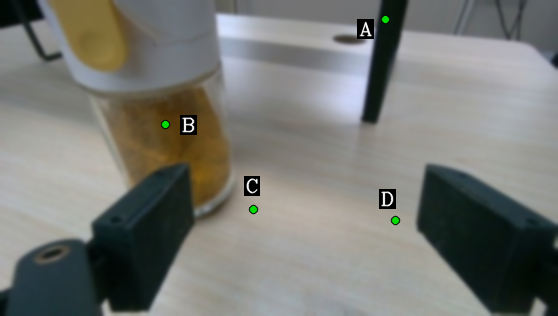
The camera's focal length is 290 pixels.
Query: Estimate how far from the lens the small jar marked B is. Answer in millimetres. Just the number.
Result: 109
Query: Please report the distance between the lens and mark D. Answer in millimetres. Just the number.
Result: 152
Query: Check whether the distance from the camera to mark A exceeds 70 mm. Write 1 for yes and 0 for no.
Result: 1
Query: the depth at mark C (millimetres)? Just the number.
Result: 158
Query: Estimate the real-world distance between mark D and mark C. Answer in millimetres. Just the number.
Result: 76
